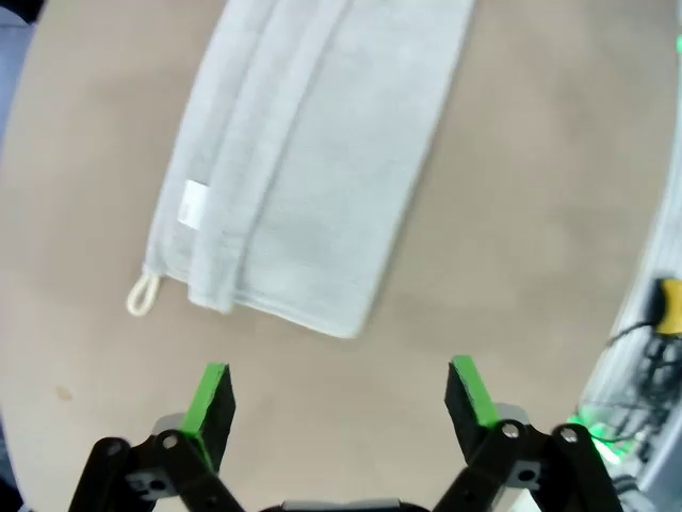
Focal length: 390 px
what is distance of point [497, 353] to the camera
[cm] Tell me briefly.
Relative to the camera, point [497, 353] sits at a depth of 30.5 cm.

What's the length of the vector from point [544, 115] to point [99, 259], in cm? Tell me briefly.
A string stretched from point [544, 115] to point [99, 259] would measure 36.8 cm.

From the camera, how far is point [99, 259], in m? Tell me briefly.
Point [99, 259] is at a depth of 0.265 m.

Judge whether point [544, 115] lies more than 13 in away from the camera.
No.

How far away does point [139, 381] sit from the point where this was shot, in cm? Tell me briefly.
The z-distance from the camera to point [139, 381] is 29.1 cm.

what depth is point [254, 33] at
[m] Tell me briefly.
From where the picture was taken, point [254, 33] is about 0.234 m away.

